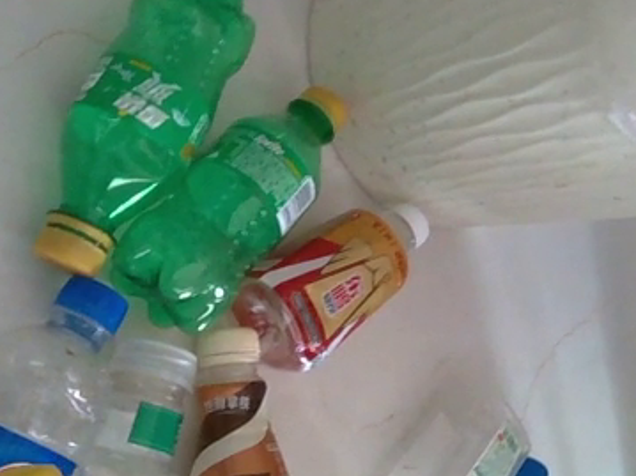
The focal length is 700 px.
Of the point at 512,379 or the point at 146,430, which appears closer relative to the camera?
the point at 146,430

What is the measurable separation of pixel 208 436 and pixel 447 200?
197 millimetres

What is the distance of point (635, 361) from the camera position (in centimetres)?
65.6

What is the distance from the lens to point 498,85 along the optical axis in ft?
1.089

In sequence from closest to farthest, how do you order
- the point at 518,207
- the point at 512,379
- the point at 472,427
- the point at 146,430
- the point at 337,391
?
the point at 146,430
the point at 518,207
the point at 337,391
the point at 472,427
the point at 512,379

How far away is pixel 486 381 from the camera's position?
1.709 feet

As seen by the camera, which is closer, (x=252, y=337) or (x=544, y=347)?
(x=252, y=337)

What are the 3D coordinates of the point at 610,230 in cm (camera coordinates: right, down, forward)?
(28.2, -0.7, 65.4)

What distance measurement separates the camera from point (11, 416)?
0.900 feet

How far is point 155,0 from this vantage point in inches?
13.31

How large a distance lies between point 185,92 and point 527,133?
165mm

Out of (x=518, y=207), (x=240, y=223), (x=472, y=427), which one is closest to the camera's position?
(x=240, y=223)

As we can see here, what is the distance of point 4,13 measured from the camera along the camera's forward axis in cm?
33.9

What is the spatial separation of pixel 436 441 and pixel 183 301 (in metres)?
0.237

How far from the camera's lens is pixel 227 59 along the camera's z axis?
1.145ft

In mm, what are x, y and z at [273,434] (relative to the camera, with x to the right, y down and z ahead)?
(-23, 103, 368)

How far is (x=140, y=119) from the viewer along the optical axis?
1.030 ft

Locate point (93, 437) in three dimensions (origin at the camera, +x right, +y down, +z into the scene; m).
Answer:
(-0.096, 0.086, 0.302)

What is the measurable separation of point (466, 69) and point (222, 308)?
0.169 meters

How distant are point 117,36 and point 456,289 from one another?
0.295 metres

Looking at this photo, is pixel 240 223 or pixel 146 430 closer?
pixel 146 430

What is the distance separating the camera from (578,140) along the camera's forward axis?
319mm

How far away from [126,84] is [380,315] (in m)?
0.229
